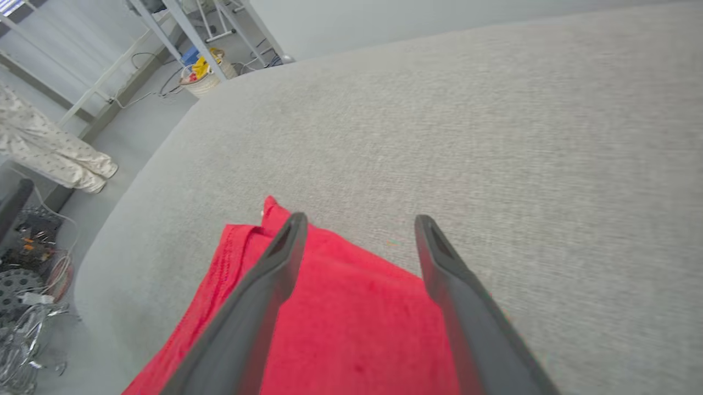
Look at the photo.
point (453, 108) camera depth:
23.4 centimeters
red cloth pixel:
(351, 329)
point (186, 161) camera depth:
41.9 centimeters
